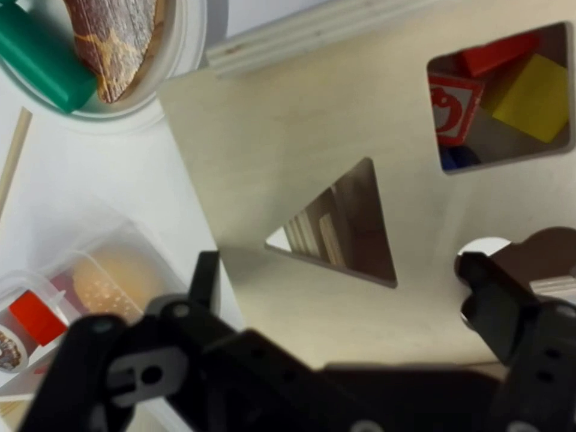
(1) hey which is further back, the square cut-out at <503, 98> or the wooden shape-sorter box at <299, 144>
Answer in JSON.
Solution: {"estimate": "square cut-out"}
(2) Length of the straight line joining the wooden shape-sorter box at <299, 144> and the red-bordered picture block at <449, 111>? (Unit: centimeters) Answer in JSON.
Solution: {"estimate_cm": 11}
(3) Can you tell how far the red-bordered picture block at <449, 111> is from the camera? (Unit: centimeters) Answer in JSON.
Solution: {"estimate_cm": 22}
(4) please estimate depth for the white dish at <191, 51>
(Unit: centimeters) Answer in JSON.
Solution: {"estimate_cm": 24}
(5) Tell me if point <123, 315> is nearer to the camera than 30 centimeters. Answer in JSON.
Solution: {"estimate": true}
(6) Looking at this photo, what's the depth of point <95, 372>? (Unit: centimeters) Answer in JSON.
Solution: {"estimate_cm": 9}
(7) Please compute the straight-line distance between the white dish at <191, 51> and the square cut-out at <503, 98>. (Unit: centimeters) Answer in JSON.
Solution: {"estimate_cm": 16}
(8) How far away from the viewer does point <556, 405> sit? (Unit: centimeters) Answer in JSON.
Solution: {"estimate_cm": 8}
